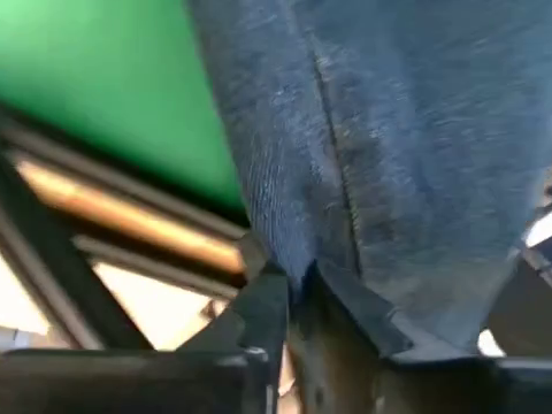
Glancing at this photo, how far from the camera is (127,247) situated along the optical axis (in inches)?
8.61

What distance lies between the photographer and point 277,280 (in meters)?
0.087

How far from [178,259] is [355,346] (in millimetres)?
193

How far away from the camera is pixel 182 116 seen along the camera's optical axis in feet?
0.669

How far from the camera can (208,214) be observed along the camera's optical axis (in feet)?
0.765

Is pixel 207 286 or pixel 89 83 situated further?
pixel 207 286

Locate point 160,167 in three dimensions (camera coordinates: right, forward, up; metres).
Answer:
(-0.069, 0.219, 0.024)

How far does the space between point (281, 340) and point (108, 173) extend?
0.161 meters

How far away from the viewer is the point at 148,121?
7.88 inches

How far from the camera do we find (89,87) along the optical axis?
0.181 metres

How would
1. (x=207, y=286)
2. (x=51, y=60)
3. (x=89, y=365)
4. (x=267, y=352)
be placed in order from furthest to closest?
(x=207, y=286), (x=51, y=60), (x=267, y=352), (x=89, y=365)

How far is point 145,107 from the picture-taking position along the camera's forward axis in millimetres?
195

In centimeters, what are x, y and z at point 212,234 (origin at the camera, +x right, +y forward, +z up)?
(-4.1, 23.4, -1.7)

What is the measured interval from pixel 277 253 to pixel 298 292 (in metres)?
0.011

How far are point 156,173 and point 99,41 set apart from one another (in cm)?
7.7

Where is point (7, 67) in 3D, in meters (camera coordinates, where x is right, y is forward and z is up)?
(-0.126, 0.166, 0.066)

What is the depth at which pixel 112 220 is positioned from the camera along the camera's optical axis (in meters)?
0.210

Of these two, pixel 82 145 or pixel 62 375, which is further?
pixel 82 145

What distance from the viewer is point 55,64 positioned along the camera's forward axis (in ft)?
0.558

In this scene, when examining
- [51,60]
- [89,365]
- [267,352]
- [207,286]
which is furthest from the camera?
[207,286]

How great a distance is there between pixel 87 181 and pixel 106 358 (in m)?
0.178

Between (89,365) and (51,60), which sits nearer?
(89,365)

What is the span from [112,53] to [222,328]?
0.161m
